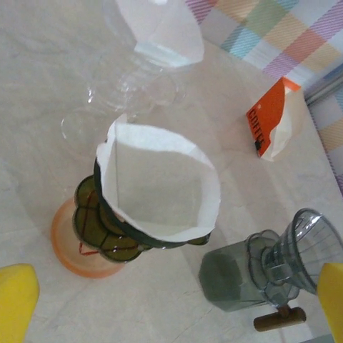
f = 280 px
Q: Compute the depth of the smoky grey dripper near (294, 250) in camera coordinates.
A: 28.8 cm
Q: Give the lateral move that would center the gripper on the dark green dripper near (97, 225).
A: 7.2 cm to the left
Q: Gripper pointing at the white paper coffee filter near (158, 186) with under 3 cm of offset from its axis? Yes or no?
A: no
